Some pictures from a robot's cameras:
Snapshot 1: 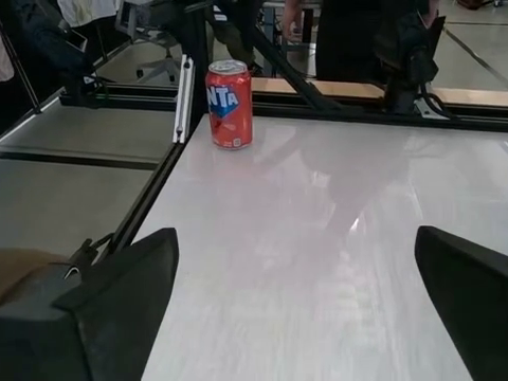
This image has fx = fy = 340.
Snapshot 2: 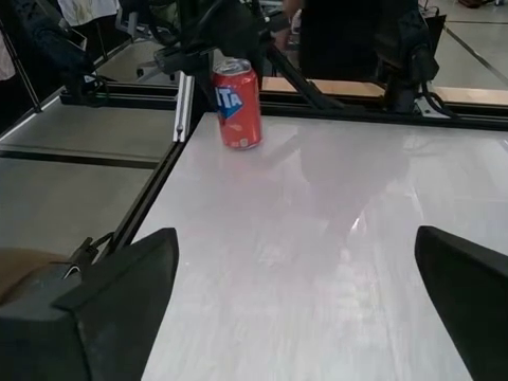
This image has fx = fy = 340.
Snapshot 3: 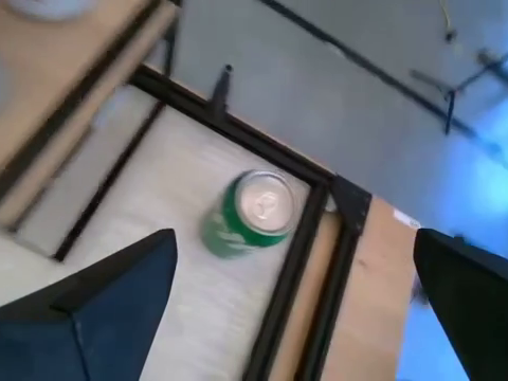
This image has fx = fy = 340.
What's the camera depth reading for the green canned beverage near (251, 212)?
26.6 cm
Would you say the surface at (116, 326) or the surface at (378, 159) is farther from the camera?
The surface at (378, 159)
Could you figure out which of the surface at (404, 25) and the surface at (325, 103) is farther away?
The surface at (404, 25)
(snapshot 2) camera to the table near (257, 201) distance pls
44.7 cm
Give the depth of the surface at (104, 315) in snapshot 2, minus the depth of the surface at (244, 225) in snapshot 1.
-34.6 cm
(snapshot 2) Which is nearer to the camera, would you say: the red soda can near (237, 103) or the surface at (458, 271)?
The surface at (458, 271)
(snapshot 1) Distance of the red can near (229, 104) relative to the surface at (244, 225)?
18.3 cm
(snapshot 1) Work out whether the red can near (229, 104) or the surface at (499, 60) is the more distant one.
The surface at (499, 60)
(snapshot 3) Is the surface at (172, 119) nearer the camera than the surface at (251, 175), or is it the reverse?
The surface at (251, 175)
